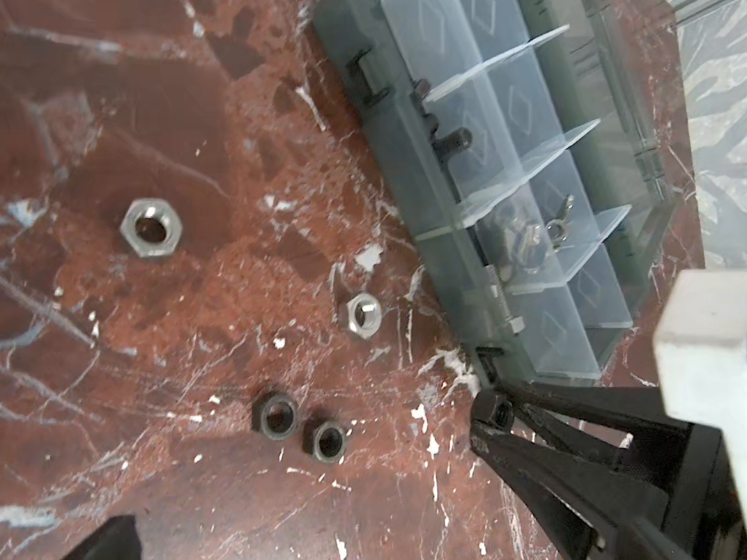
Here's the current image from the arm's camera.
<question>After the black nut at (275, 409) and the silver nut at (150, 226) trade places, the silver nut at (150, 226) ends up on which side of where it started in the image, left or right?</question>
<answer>right</answer>
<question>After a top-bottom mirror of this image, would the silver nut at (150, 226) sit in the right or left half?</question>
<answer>left</answer>
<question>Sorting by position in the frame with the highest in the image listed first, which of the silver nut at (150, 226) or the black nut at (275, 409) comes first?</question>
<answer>the silver nut</answer>
